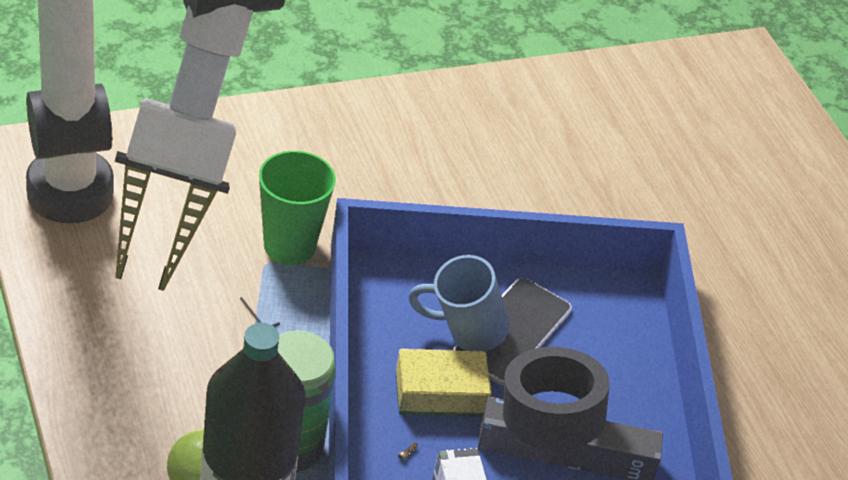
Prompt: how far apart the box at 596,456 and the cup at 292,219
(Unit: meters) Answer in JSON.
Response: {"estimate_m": 0.4}

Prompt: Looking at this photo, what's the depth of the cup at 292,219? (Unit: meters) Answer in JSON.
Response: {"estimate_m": 1.9}

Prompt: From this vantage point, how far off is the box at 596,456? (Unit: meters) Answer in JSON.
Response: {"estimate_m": 1.8}

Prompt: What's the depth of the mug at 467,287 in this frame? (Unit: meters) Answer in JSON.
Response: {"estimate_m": 1.9}

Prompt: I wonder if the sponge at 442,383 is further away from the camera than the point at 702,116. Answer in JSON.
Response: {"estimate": false}

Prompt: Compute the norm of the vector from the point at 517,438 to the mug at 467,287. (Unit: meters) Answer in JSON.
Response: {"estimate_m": 0.2}

